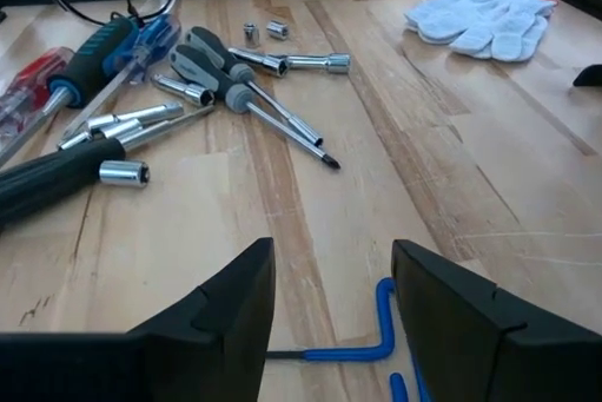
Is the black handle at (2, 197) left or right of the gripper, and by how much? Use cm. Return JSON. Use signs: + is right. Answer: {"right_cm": -18}
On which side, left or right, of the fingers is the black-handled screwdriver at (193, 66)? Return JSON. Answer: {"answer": "left"}
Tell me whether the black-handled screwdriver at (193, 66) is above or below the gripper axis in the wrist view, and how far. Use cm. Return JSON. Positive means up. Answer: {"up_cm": 4}
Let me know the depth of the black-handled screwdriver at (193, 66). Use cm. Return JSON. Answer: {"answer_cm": 32}
